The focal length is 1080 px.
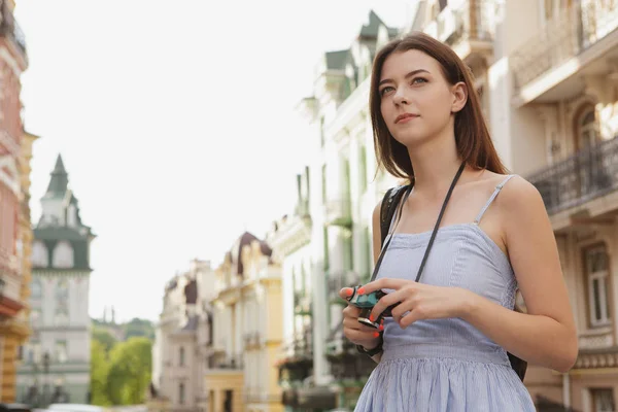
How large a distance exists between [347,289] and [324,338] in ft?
130

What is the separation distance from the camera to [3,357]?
34.3 meters

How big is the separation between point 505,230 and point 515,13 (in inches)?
828

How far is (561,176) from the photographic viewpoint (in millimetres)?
20281

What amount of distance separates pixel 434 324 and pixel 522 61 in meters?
20.3

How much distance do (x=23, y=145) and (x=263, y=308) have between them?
2414 cm

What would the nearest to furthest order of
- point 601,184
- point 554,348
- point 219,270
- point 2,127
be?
point 554,348 < point 601,184 < point 2,127 < point 219,270

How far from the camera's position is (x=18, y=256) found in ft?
111

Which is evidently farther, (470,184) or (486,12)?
(486,12)

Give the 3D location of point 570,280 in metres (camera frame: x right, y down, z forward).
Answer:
(5.08, 1.45, 20.95)

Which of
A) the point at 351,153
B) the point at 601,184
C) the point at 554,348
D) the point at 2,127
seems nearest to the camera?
the point at 554,348

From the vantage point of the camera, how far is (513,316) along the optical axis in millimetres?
2510

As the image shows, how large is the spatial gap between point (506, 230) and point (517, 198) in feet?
0.28

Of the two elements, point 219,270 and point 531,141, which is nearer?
point 531,141

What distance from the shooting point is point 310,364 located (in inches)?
1791

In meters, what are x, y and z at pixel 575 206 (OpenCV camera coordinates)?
(4.82, 0.01, 19.48)

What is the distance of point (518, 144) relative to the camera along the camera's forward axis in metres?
22.5

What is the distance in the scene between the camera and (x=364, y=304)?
249 cm

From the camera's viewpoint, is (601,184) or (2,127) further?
(2,127)

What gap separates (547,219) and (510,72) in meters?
20.6

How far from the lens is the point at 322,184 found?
4228cm

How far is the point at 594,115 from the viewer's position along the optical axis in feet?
68.8

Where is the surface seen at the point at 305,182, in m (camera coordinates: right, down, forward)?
(-0.16, -1.00, 46.44)
